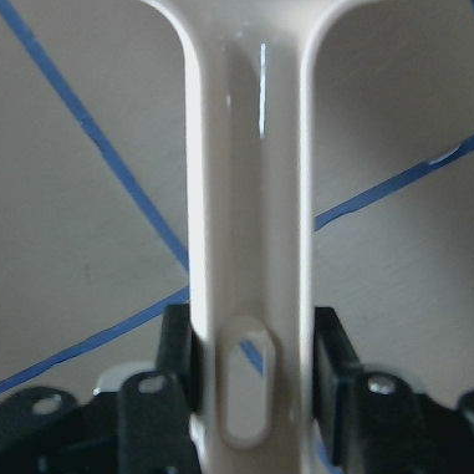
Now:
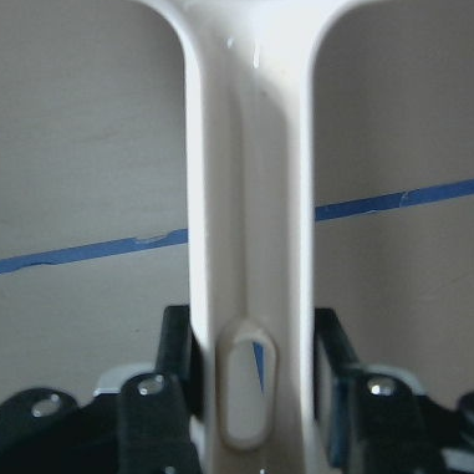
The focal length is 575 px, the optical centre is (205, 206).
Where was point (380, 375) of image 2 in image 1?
on the gripper
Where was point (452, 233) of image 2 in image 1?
out of view
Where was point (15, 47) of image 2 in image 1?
hidden
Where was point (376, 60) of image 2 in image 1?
out of view
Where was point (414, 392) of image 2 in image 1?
on the gripper
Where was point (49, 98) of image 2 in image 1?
hidden
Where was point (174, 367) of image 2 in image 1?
on the gripper
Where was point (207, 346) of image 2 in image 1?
moved
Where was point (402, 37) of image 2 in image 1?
out of view
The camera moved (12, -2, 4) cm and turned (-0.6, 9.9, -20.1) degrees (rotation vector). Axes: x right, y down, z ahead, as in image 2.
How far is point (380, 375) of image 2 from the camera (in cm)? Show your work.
Same point in image 1: it moves with the camera, so can't triangulate
Estimated depth ≈ 11.0 cm
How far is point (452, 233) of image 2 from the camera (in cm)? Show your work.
Same point in image 1: out of view, so can't triangulate
Estimated depth ≈ 33.9 cm
